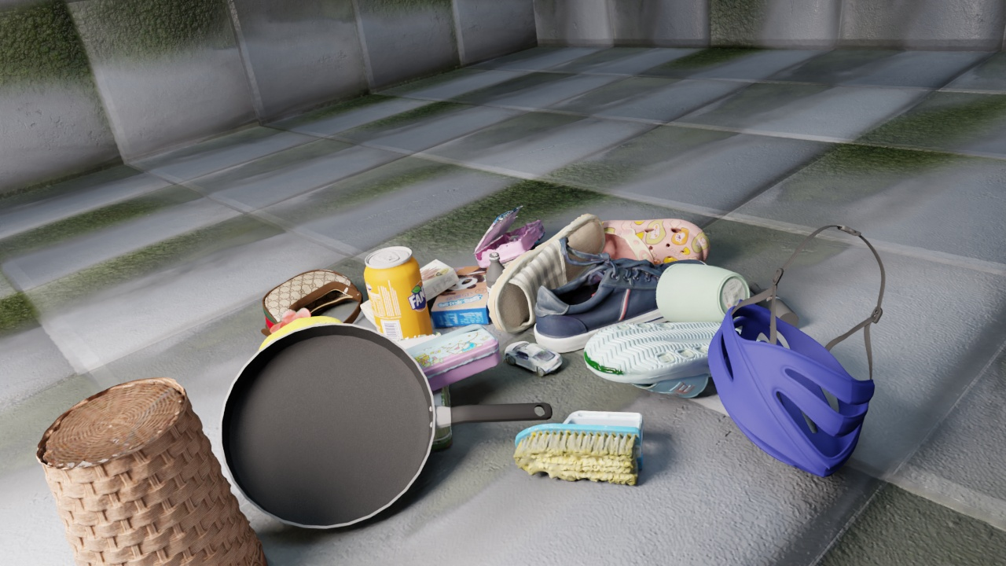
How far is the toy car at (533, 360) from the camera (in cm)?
97.0
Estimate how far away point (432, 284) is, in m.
1.14
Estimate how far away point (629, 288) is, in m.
0.97
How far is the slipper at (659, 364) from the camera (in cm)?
87.1
